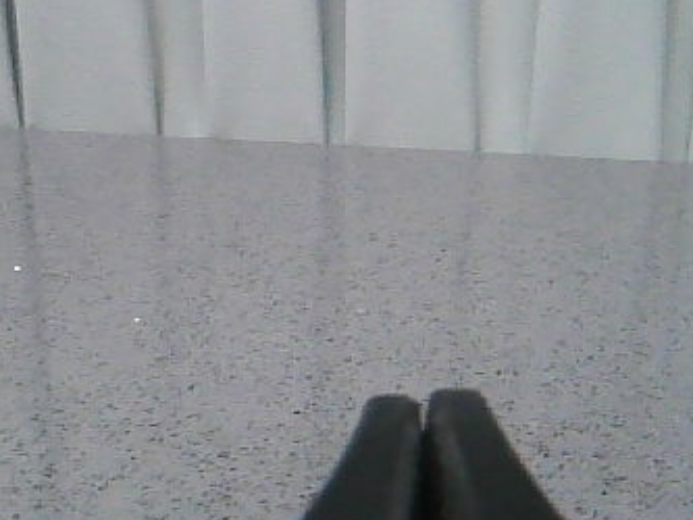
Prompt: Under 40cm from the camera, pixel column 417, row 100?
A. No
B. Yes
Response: A

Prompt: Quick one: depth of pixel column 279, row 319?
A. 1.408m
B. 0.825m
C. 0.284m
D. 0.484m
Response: D

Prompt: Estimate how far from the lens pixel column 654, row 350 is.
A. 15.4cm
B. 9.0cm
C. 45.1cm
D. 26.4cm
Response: C

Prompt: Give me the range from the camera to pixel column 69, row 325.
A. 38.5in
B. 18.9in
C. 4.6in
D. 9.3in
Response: B

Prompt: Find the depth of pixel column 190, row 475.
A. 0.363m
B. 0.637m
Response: A

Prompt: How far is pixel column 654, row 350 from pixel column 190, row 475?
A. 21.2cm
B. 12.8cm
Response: A

